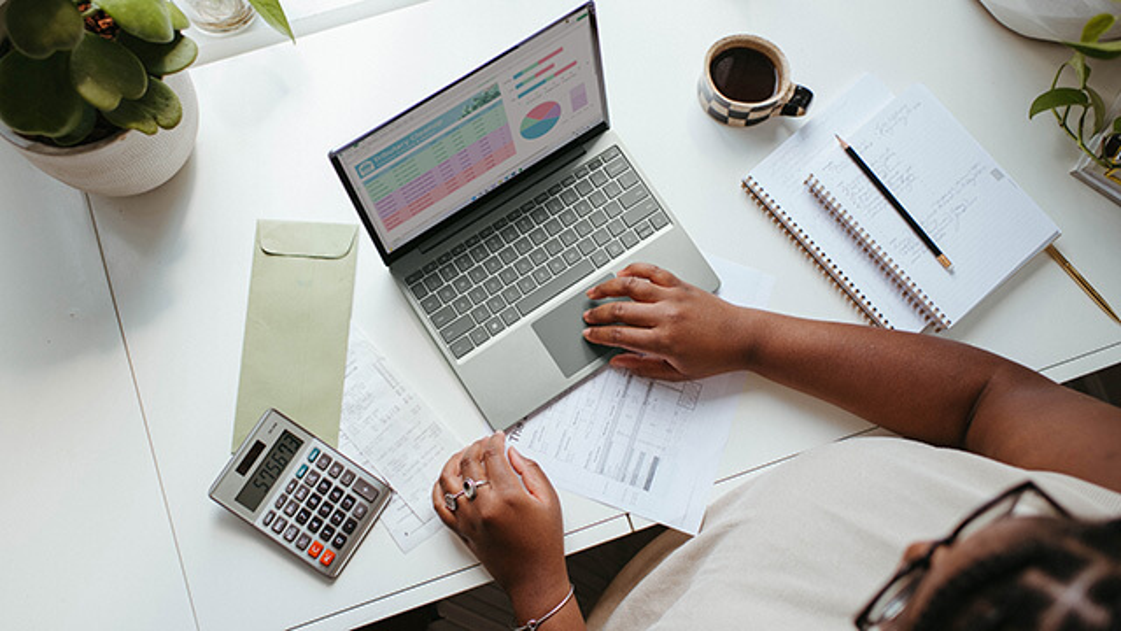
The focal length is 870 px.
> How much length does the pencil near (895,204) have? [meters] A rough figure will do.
0.17 m.
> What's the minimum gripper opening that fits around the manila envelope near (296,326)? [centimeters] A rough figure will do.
10 cm.
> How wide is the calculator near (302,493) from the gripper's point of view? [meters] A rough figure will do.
0.10 m.
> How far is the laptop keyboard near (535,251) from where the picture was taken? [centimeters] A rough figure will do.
85 cm.
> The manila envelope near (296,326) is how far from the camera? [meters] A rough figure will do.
0.83 m.
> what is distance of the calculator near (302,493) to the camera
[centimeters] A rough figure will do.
79 cm.
